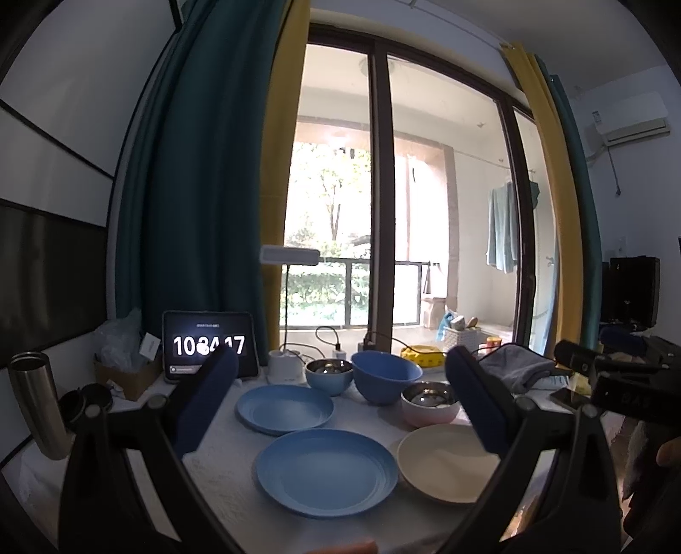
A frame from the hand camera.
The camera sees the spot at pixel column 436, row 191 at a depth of 180.5 centimetres.
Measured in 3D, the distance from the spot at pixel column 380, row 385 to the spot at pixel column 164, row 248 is 63.2 centimetres.
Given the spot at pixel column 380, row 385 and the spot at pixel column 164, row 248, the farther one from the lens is the spot at pixel column 164, row 248.
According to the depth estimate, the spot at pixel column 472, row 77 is 103.6 centimetres from the camera.
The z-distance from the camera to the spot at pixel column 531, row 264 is 107.8 centimetres.
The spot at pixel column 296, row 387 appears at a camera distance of 55.3 centimetres.
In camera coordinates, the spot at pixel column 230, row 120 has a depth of 60.5 centimetres.
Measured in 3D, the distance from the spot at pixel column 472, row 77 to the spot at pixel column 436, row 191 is 92.3 centimetres.
